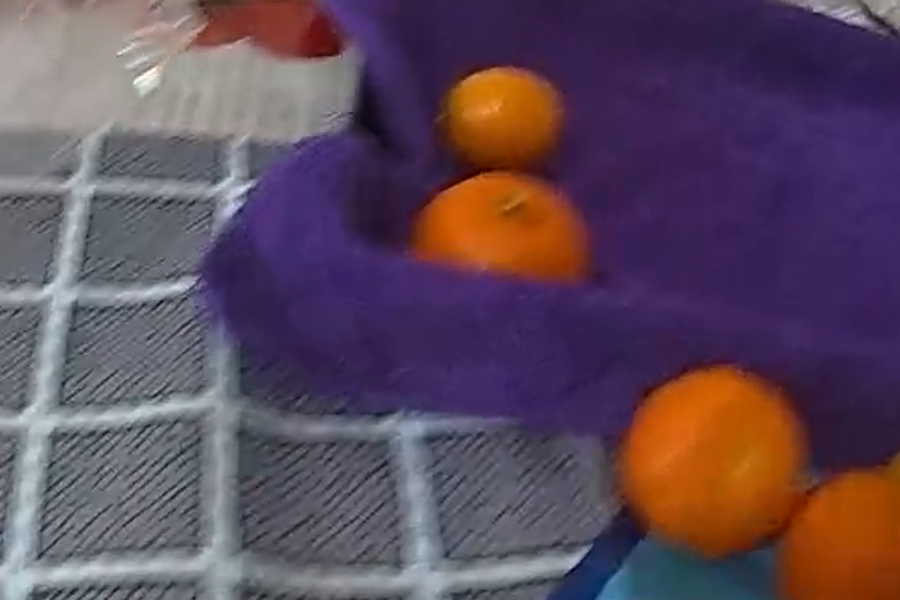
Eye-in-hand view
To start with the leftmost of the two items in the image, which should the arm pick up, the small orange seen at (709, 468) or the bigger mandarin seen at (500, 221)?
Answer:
the bigger mandarin
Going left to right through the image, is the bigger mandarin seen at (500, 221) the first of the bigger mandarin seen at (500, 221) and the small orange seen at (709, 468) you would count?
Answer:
yes
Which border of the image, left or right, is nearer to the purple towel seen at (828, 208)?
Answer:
right
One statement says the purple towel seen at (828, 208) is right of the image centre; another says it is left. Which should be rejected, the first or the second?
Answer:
the second
